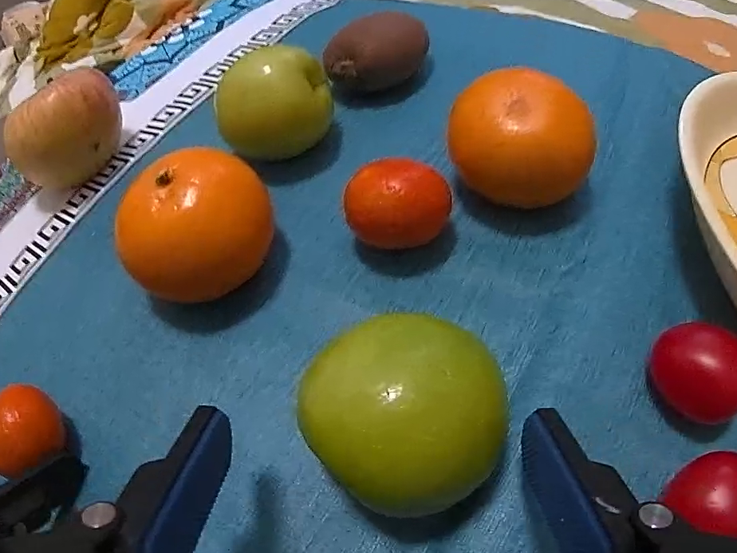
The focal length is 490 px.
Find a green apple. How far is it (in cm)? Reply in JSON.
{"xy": [404, 400], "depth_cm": 10.4}
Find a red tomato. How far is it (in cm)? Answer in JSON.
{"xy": [701, 365], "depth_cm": 11.6}
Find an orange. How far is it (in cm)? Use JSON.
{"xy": [520, 131], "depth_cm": 15.7}
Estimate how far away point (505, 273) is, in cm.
17.1
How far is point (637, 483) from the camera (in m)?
0.122
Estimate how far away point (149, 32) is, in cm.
83.0
